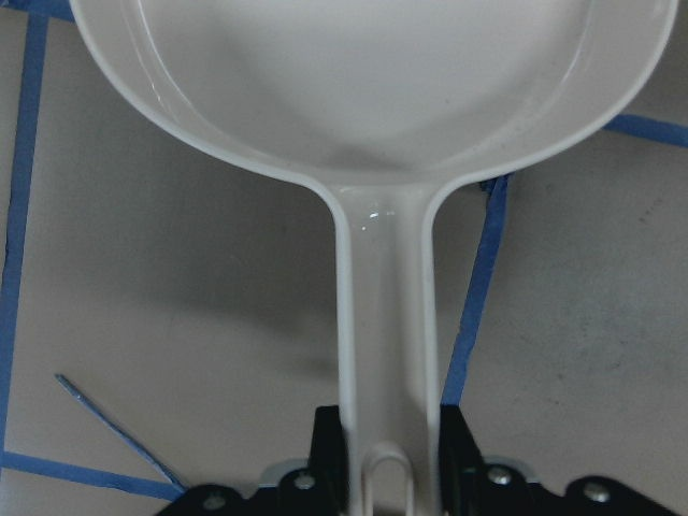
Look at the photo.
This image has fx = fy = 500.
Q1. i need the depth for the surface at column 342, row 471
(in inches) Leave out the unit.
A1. 5.2

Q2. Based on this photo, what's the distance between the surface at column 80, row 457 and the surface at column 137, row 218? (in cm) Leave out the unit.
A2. 13.4

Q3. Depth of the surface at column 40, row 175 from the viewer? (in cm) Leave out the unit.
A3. 24.8

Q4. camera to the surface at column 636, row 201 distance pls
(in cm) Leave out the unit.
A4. 24.8

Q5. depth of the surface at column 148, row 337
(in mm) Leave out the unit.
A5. 259

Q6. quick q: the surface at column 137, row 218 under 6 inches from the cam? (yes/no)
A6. No

